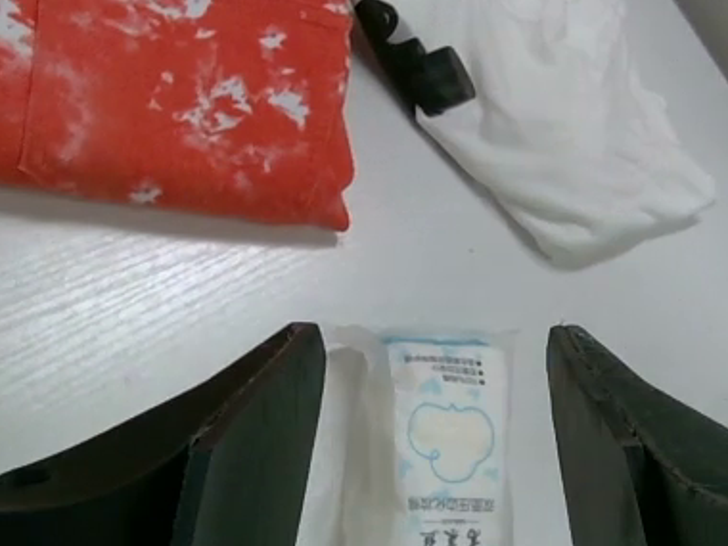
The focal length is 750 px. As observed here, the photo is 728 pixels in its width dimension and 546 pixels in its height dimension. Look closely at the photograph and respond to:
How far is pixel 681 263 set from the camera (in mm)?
502

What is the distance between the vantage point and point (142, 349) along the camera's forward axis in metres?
0.37

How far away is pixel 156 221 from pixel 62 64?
83mm

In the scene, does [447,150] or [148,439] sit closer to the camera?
[148,439]

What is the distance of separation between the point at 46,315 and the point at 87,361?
1.08 inches

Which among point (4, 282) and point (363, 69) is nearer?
point (4, 282)

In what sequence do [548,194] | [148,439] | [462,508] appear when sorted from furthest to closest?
[548,194], [462,508], [148,439]

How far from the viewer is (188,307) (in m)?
0.38

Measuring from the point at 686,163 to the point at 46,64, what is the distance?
395mm

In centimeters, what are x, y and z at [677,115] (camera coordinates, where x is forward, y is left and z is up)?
(55.1, -24.2, 12.2)

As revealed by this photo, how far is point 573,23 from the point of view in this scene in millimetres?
506

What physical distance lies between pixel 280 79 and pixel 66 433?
19.7 cm

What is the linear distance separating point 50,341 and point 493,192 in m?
0.26

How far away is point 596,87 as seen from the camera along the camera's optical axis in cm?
47.5

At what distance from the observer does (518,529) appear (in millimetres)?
398

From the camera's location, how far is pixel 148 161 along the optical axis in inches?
14.21

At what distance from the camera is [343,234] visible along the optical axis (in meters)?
0.42

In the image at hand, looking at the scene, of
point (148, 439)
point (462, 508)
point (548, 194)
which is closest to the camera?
point (148, 439)

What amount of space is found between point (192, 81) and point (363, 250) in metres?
0.12

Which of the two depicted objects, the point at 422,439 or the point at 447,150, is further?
the point at 447,150

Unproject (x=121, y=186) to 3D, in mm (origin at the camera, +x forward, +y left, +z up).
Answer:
(361, 110, 40)

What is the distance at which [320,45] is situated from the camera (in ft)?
1.33

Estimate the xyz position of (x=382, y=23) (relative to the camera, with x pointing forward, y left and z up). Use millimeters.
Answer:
(437, -11, 146)
